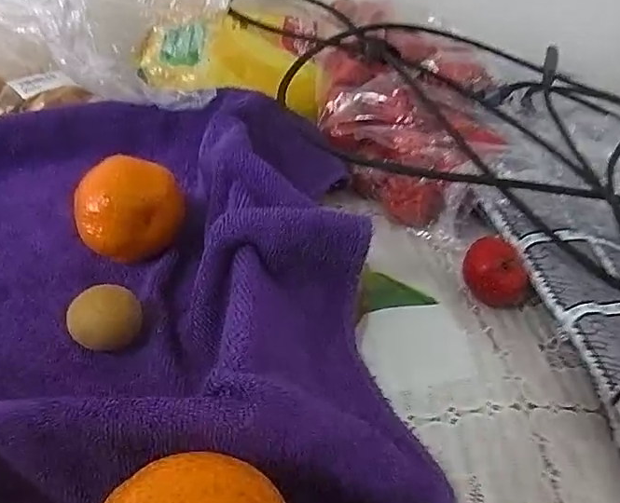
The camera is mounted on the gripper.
Prompt: How far does the camera sit from the surface at (x=617, y=292)?
Options: 20.9 centimetres | 7.7 centimetres | 12.7 centimetres
Response: 20.9 centimetres

Prompt: For this image, determine the depth of the surface at (x=427, y=24).
Options: 19.4 centimetres | 10.6 centimetres | 35.4 centimetres
Response: 35.4 centimetres

Prompt: Checking: how far is the surface at (x=617, y=292) from the surface at (x=283, y=87)?
Options: 6.3 centimetres | 18.0 centimetres | 3.8 centimetres | 10.7 centimetres
Response: 18.0 centimetres

Prompt: Can you tell how far the surface at (x=525, y=63) is from the camera?
Options: 33.1 centimetres | 65.4 centimetres
Response: 33.1 centimetres

Prompt: From this vantage point, how far off is the surface at (x=323, y=250)?
Options: 34.9 centimetres | 64.6 centimetres | 10.2 centimetres | 18.9 centimetres
Response: 18.9 centimetres

Prompt: Along the viewing direction, how far away is the surface at (x=354, y=102)?
Options: 28.5 centimetres | 15.3 centimetres
Response: 28.5 centimetres

Prompt: How far is the surface at (x=283, y=87) from where the picture was taken?
Options: 28.4 centimetres | 89.0 centimetres | 50.3 centimetres
Response: 28.4 centimetres

